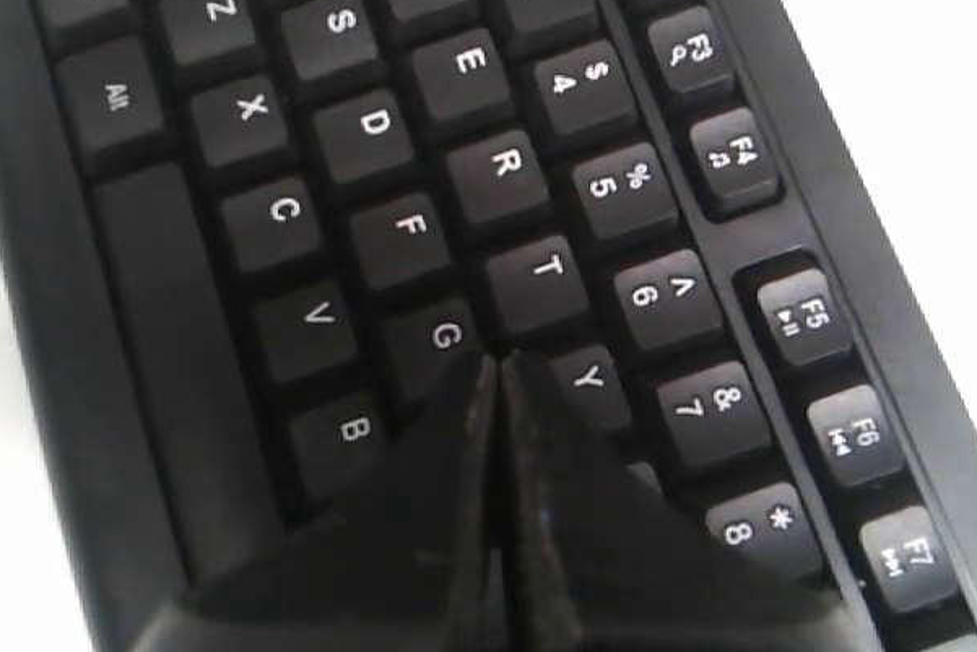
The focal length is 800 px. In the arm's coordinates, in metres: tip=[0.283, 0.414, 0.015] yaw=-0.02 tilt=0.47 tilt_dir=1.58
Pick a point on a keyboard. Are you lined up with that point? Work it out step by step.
Keyboard: at (376, 134)
Where the gripper would land: (497, 448)
Gap right in the picture ≈ -0.021 m
Gap up in the picture ≈ 0.052 m
Picture right, in the arm's axes = (cos(yaw), sin(yaw)) = (cos(-0.02), sin(-0.02)) = (1.000, -0.020)
Picture up, in the arm's axes = (-sin(yaw), cos(yaw)) = (0.020, 1.000)
Move = gap right × picture right + gap up × picture up = -0.021 × (1.000, -0.020) + 0.052 × (0.020, 1.000) = (-0.020, 0.052) m
New position = tip + move = (0.283, 0.414) + (-0.020, 0.052) = (0.263, 0.466) m
Distance to move = √((-0.020)² + 0.052²) = 0.056 m
Lined up (within 0.02 m)? 0.056 ≥ 0.02, so no
